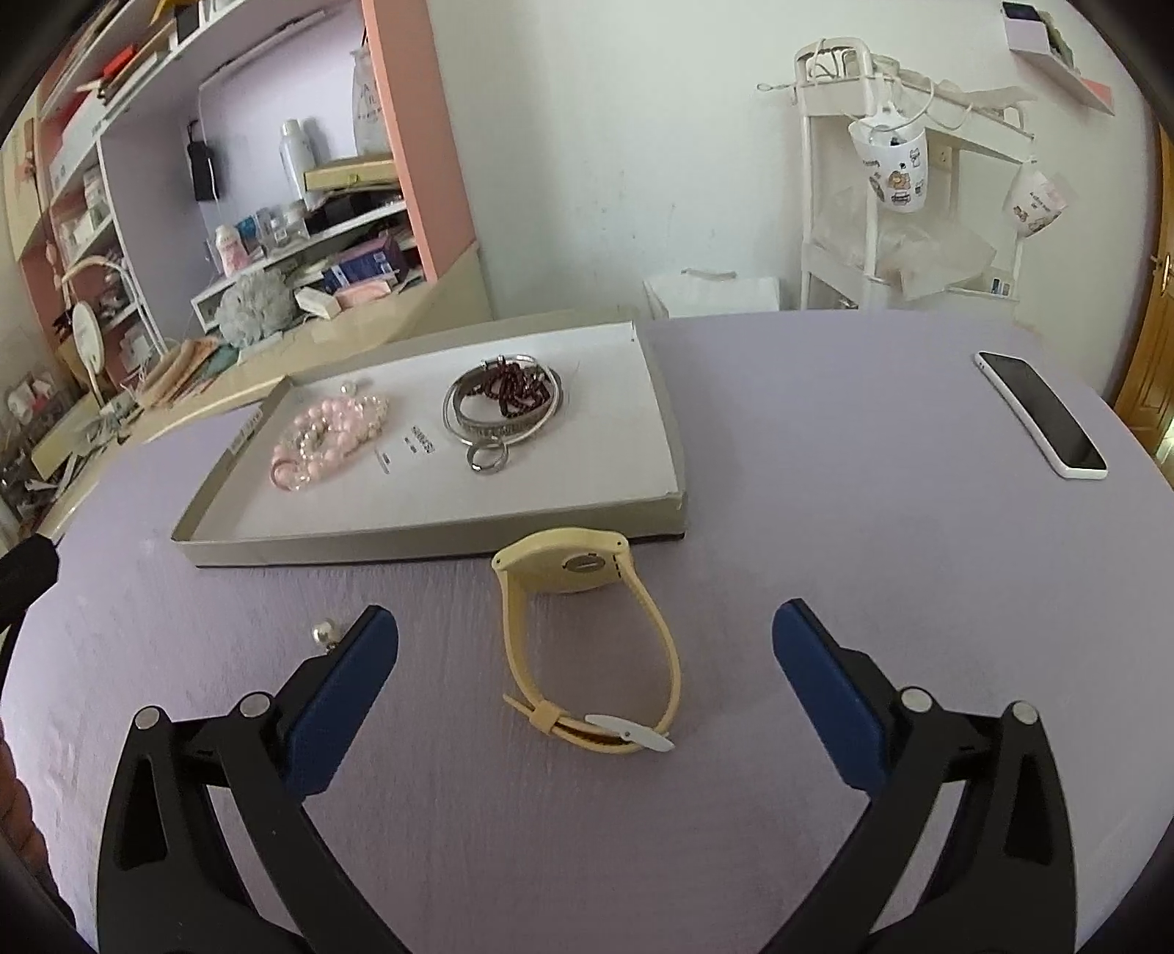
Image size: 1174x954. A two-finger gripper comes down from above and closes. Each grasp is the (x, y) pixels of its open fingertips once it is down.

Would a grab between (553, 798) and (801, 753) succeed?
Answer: No

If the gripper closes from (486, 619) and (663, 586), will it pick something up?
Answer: Yes

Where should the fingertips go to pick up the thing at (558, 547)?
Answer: [[477, 669], [704, 645]]

